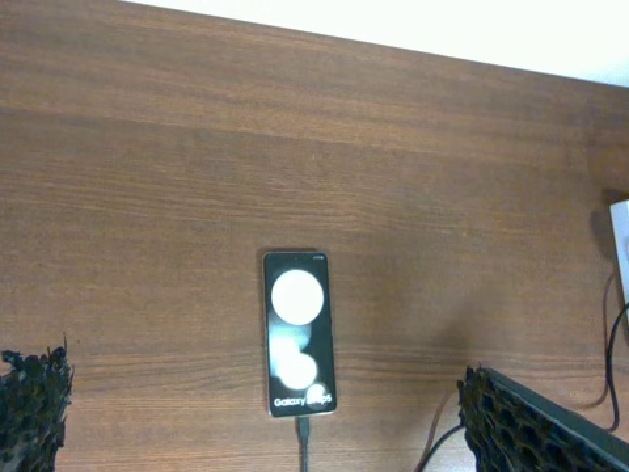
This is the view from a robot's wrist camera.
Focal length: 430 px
The phone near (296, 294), left of the hand or right of it?
right
Is the phone beyond where the jaws end up after a 130 mm advance along their pointing direction? Answer yes or no.
yes
